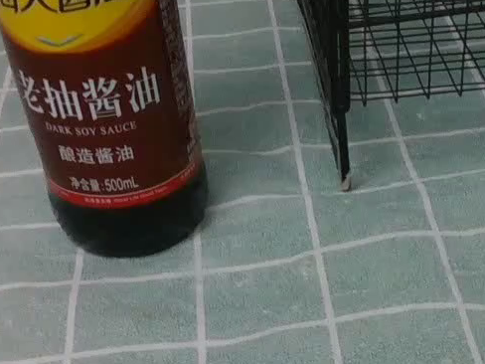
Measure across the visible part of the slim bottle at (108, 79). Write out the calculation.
Real size ≈ 5.9 cm
Edge pixels: (19, 95), (187, 66)
Size in the image = √((187 − 19)² + (95 − 66)²) = 170 px
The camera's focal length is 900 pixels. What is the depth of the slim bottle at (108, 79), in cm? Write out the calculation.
Depth = focal length × real size ÷ size in the image = 900 × 5.9 ÷ 170 = 31.2 cm
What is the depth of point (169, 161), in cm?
32.9
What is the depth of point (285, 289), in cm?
33.0
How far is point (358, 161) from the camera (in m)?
0.391
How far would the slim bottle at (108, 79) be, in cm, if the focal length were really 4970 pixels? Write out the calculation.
Depth = focal length × real size ÷ size in the image = 4970 × 5.9 ÷ 170 = 172.5 cm
